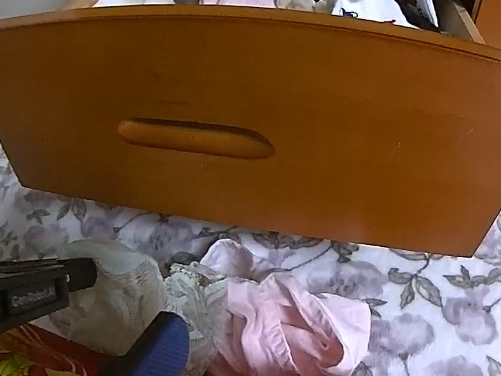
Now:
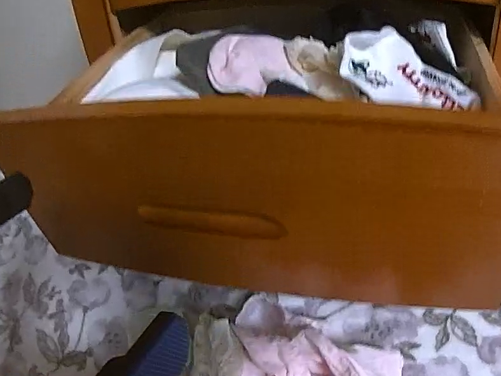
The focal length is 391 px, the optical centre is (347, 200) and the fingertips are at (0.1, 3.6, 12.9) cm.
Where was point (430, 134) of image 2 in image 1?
[429, 54]
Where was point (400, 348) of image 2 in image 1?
[366, 302]
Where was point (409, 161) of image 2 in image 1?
[404, 80]
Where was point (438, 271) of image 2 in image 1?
[415, 208]
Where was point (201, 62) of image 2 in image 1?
out of view
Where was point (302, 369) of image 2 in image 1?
[272, 314]
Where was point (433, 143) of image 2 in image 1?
[431, 64]
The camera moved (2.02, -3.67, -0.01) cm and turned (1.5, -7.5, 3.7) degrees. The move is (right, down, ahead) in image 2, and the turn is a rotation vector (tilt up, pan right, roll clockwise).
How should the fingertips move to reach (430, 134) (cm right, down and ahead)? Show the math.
Match in image 1: (429, 54)
Lens distortion: too large to triangulate
Depth ≈ 16.1 cm
Right of the camera = (x - centre x) × depth / focal length = (430 - 347) × 16.1 / 391 = 3.4 cm
Down from the camera = (y - centre y) × depth / focal length = (134 - 200) × 16.1 / 391 = -2.7 cm
Offset = (right, down, depth) - fingertips = (3.4, -2.7, 16.1) - (0.1, 3.6, 12.9) = (3.3, -6.3, 3.2) cm
Between the fingers? no
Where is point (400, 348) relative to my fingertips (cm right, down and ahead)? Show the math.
Match in image 1: (366, 302)
Lens distortion: too large to triangulate
Depth ≈ 35.7 cm
Right of the camera ≈ 5.1 cm
Down from the camera ≈ 14.3 cm
Offset = (right, down, depth) - fingertips = (5.1, 14.3, 35.7) - (0.1, 3.6, 12.9) = (5.0, 10.7, 22.8) cm
Between the fingers? no
